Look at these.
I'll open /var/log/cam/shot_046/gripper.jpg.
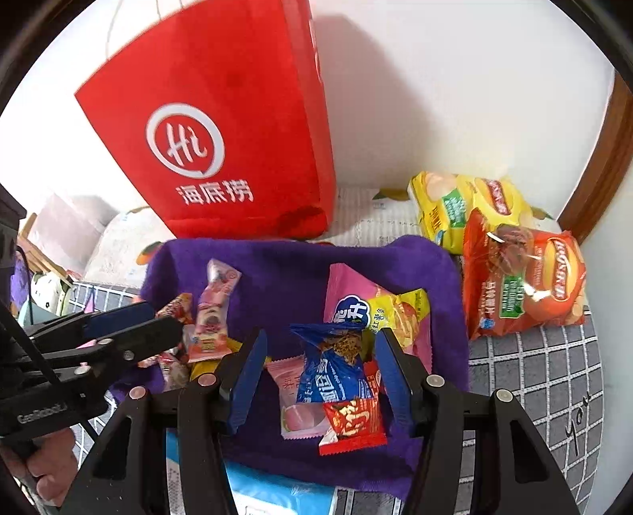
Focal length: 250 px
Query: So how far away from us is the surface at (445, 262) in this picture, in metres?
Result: 0.203
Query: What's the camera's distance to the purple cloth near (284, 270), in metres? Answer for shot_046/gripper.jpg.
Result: 0.250
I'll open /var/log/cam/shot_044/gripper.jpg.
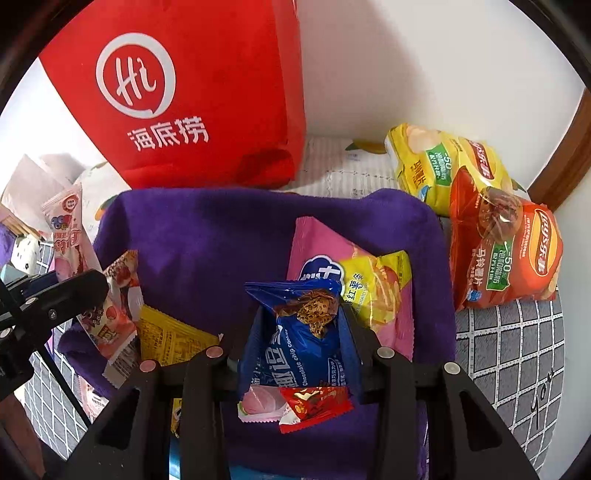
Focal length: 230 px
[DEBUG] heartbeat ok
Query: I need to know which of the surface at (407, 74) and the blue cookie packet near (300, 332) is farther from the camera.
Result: surface at (407, 74)
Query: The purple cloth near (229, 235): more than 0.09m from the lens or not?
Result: Yes.
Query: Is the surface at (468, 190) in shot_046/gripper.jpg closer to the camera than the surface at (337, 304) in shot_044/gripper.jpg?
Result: No.
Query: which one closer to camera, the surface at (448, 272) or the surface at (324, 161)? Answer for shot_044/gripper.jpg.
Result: surface at (448, 272)
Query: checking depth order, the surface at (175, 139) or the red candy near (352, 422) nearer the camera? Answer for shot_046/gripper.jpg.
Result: red candy near (352, 422)
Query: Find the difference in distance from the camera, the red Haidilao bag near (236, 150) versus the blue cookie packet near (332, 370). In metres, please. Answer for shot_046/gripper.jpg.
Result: 0.034
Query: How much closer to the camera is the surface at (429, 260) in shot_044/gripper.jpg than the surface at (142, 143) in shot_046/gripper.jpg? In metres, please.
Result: 0.026
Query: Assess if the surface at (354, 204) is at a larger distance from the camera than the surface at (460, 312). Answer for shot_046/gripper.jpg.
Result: Yes.
